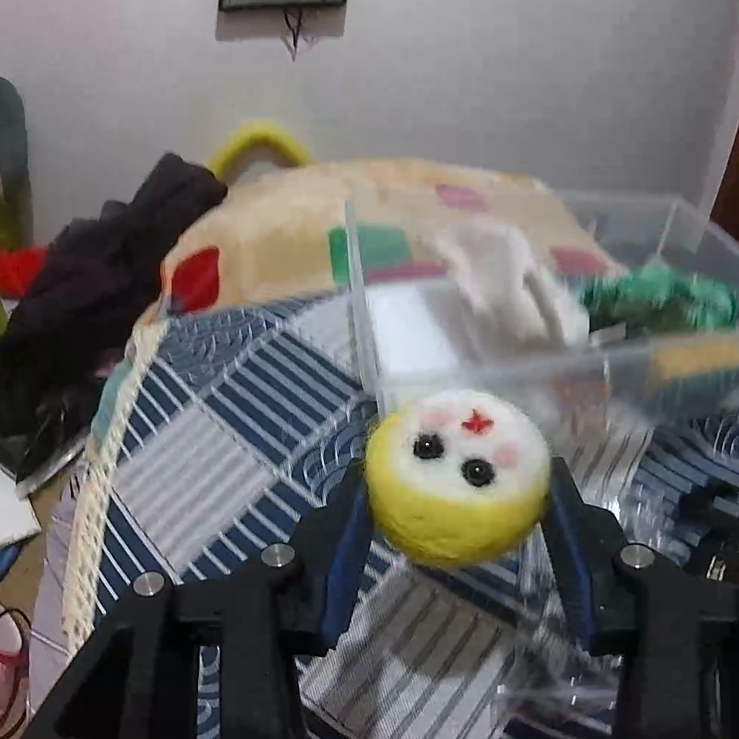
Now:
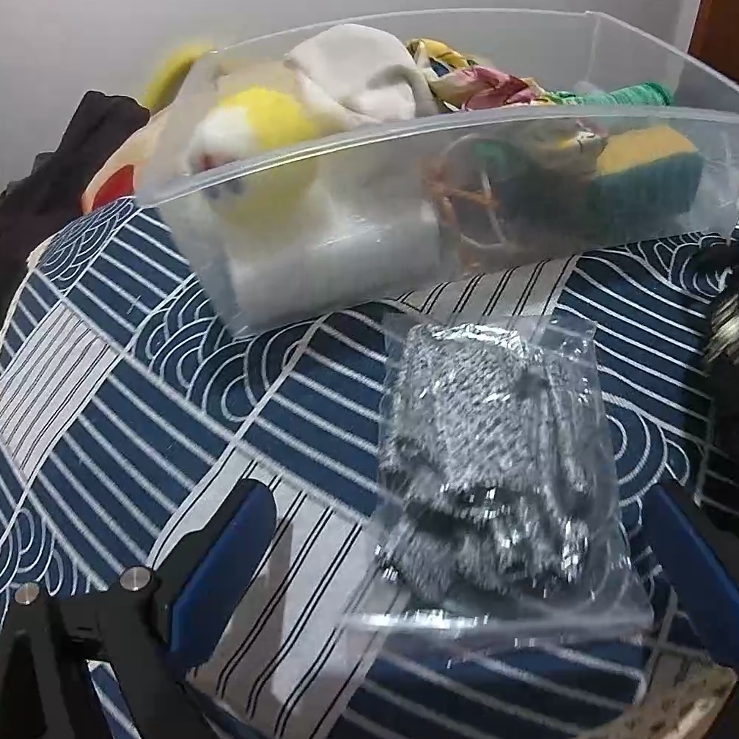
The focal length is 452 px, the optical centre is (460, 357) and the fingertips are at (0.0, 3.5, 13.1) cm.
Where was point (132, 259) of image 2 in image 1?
[272, 379]
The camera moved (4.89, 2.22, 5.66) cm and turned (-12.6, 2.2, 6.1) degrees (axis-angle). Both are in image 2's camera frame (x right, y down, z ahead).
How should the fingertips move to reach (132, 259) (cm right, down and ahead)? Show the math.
In image 1: (272, 379)
Lens distortion: too large to triangulate
Depth ≈ 17.7 cm
Right of the camera ≈ -16.3 cm
Down from the camera ≈ -4.9 cm
Offset = (right, down, depth) − fingertips = (-16.3, -4.9, 17.7) − (0.0, 3.5, 13.1) = (-16.3, -8.4, 4.6) cm
Between the fingers? no
